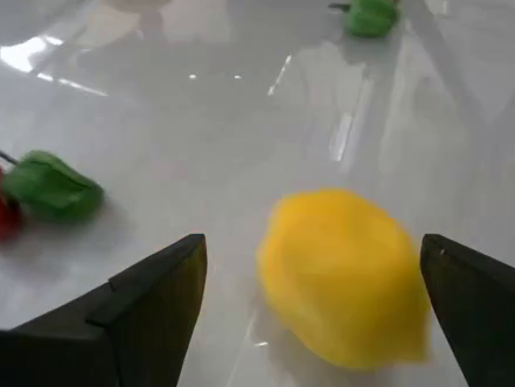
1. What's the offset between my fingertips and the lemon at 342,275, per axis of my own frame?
Right 0.7cm, then down 0.8cm, then forward 0.1cm.
